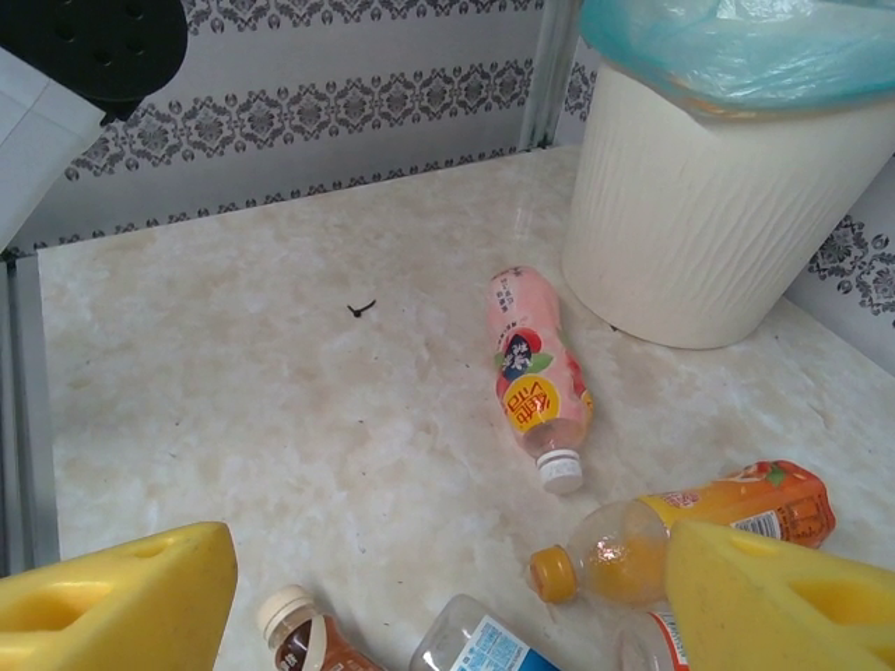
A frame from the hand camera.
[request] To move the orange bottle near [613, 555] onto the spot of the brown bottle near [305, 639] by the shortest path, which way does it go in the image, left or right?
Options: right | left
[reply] left
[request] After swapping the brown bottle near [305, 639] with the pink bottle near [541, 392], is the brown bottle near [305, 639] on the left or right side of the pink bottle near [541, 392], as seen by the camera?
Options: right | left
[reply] right
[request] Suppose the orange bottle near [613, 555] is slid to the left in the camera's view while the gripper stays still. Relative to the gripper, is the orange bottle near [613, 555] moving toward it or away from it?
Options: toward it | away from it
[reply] toward it
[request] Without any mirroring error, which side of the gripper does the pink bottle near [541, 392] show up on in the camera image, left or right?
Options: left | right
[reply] right
